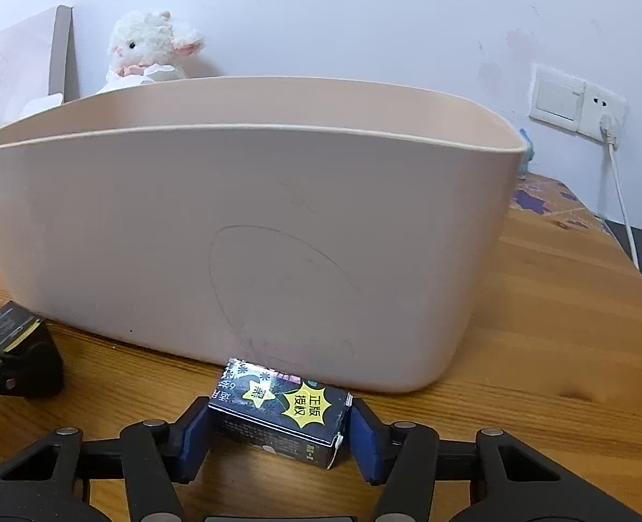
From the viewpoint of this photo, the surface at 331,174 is 0.11 m away.
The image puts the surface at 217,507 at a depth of 0.12 m.
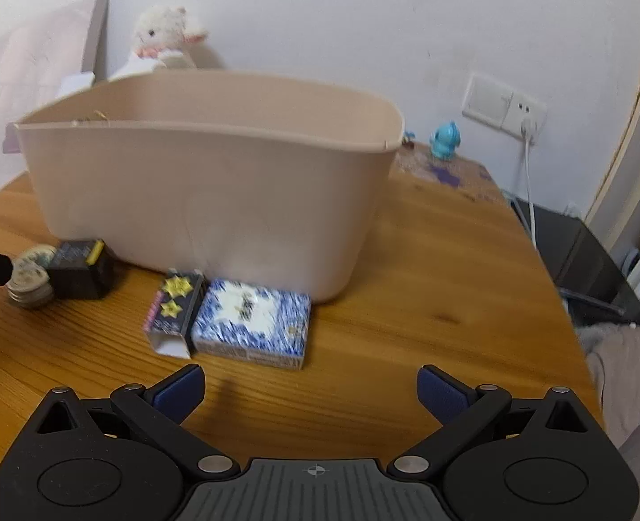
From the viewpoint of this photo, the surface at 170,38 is 0.45 m away.
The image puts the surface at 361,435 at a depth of 0.16 m.
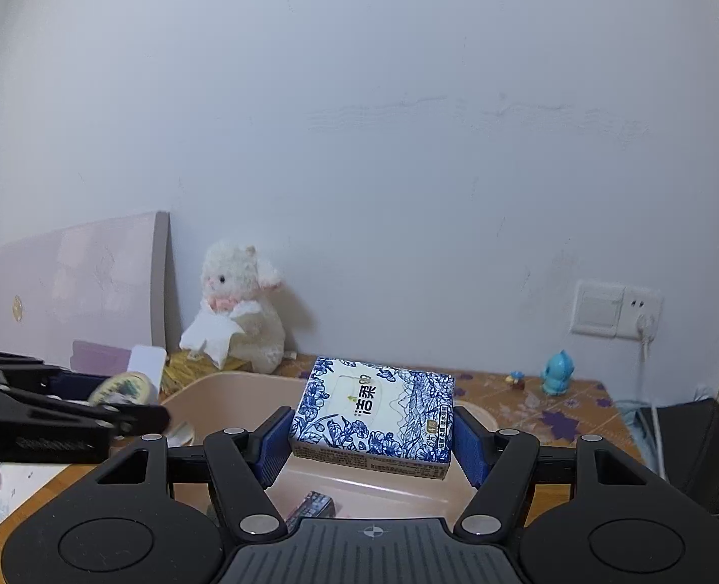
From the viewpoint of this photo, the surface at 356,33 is 0.53 m away.
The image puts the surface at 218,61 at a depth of 0.60 m.
